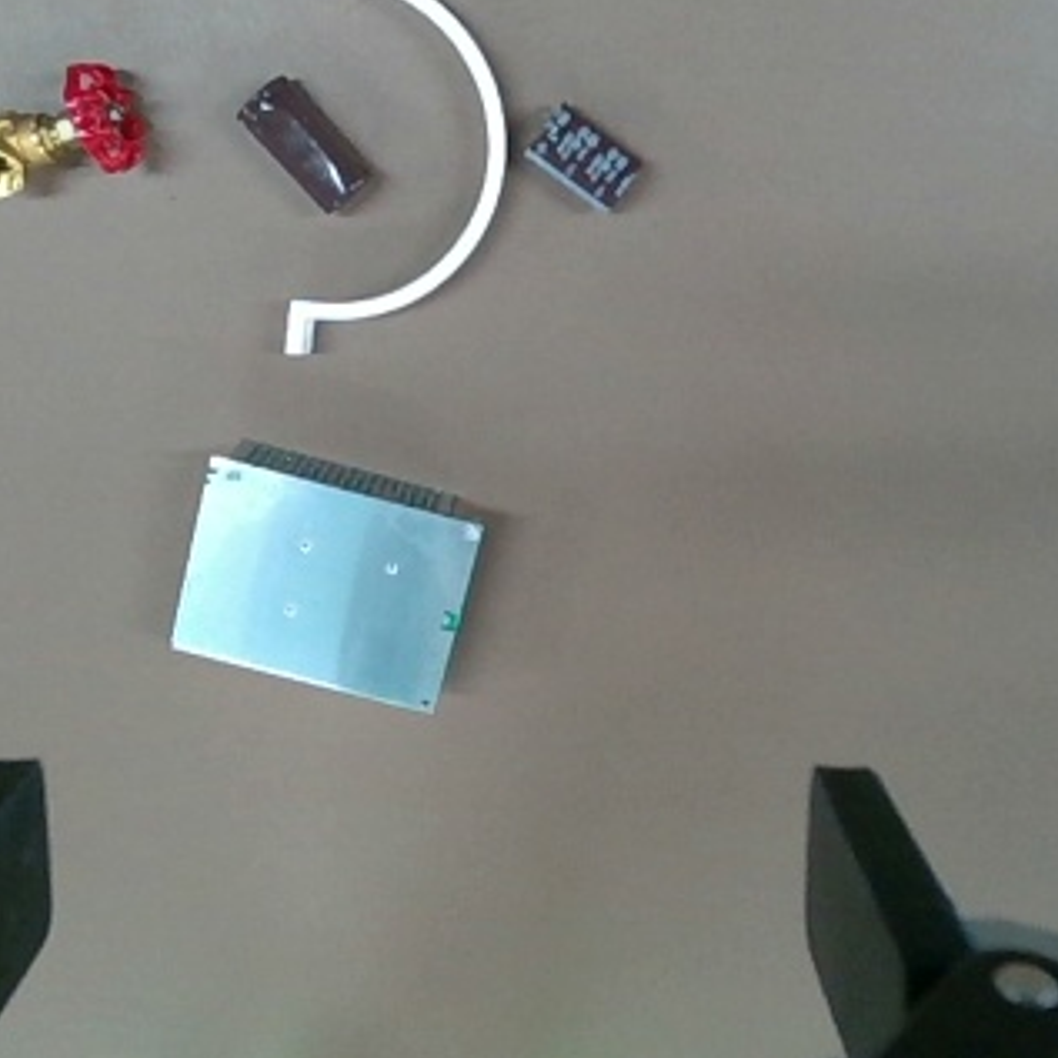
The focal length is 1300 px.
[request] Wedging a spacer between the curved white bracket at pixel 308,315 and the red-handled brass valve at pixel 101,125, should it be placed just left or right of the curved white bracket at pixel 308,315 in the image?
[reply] Left.
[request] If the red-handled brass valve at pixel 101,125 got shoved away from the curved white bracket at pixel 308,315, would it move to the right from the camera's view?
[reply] No.
